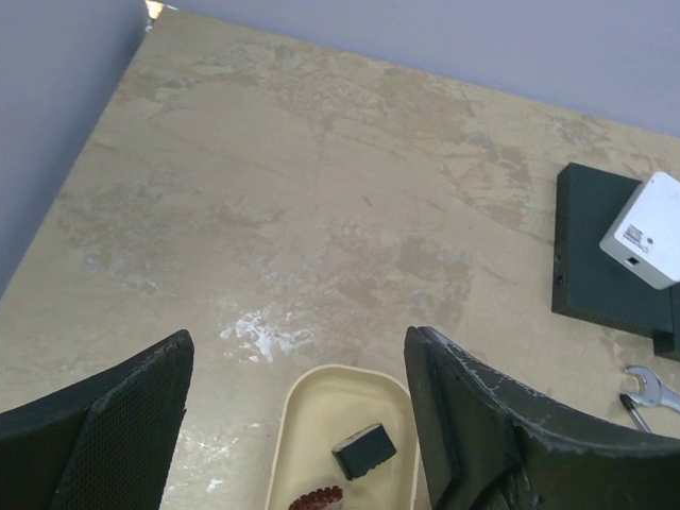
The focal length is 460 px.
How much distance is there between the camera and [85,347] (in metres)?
0.366

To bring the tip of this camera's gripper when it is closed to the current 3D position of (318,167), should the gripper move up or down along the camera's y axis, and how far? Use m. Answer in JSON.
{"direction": "up", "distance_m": 0.113}

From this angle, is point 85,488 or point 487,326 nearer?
point 85,488

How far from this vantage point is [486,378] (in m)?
0.101

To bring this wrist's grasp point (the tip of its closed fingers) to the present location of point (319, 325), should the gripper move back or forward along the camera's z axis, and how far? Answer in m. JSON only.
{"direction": "forward", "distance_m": 0.248}

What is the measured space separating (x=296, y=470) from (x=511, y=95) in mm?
457

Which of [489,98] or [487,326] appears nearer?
[487,326]

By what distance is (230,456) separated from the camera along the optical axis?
347mm

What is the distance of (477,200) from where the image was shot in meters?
0.467

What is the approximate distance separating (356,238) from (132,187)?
0.714 feet

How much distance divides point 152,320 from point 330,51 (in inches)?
13.98

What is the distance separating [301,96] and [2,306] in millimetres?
344

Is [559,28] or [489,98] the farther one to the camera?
[489,98]

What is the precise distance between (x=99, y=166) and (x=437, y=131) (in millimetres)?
346

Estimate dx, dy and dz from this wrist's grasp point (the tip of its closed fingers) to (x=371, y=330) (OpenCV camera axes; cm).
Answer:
(3.8, 4.1, 25.2)

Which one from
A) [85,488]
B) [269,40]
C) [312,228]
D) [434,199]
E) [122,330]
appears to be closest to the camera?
[85,488]

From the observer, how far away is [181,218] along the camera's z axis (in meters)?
0.421

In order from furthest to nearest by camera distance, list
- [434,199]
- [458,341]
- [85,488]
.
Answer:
[434,199] → [458,341] → [85,488]

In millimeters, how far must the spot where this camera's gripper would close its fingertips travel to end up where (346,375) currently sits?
230

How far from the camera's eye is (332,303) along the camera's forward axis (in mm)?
406

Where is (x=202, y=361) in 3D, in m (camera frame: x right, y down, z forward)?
(-0.113, 0.088, 0.373)

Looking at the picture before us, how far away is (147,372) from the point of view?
106 millimetres

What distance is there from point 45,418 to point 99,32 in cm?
50.5

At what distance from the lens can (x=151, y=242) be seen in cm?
40.8

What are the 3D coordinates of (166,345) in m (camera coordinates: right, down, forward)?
(-0.047, 0.025, 0.123)

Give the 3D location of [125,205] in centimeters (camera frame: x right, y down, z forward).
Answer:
(-19.9, -4.6, 41.9)

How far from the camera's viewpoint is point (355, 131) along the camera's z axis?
0.483m
